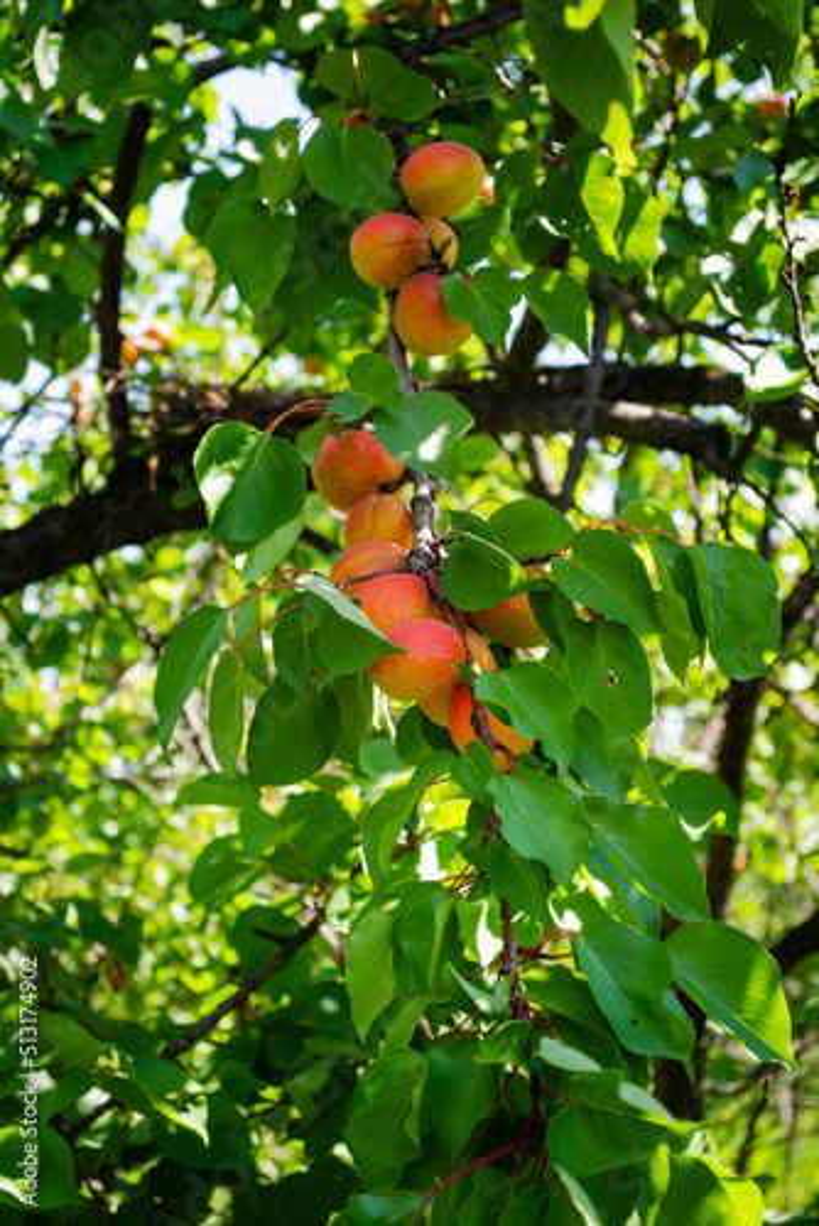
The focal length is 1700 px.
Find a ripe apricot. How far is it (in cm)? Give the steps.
Position in the image: (396, 248)
Opposite edges: (351, 261), (452, 231)
Size in the image = sqrt((452 - 351)**2 + (261 - 231)**2) = 105 px
True size ~ 5.4 cm
Distance = focal length * true size / size in the image = 1700 * 5.4 / 105 = 87.4 cm
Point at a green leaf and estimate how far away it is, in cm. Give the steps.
Position in the image: (187, 663)
Opposite edges: (160, 744), (212, 606)
Size in the image = sqrt((212 - 160)**2 + (744 - 606)**2) = 147 px
True size ~ 6.3 cm
Distance = focal length * true size / size in the image = 1700 * 6.3 / 147 = 72.9 cm
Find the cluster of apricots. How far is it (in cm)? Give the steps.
Position in the image: (410, 597)
Opposite edges: (327, 437), (508, 768)
Size in the image = sqrt((508 - 327)**2 + (768 - 437)**2) = 377 px
True size ~ 16.5 cm
Distance = focal length * true size / size in the image = 1700 * 16.5 / 377 = 74.4 cm
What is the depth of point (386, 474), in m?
0.820
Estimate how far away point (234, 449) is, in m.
0.750
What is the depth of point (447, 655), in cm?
70.3
